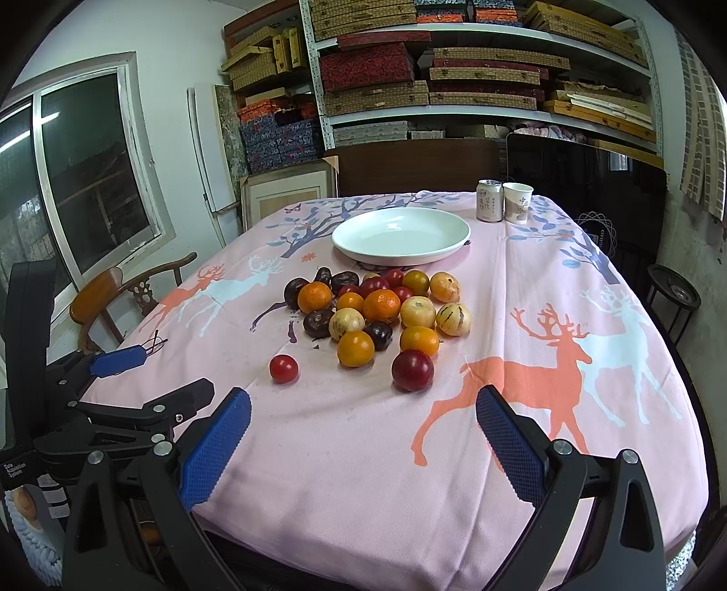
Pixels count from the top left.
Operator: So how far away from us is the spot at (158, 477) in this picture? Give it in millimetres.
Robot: Depth: 49 millimetres.
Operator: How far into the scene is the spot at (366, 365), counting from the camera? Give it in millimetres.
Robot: I'd say 294 millimetres.
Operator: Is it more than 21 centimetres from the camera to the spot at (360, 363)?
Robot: Yes.
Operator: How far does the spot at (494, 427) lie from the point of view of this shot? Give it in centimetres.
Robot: About 9.1 centimetres from the camera.
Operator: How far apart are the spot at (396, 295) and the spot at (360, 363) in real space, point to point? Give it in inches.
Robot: Straight line: 3.8 inches.
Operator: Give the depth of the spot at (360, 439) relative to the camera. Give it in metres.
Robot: Its depth is about 0.218 metres.
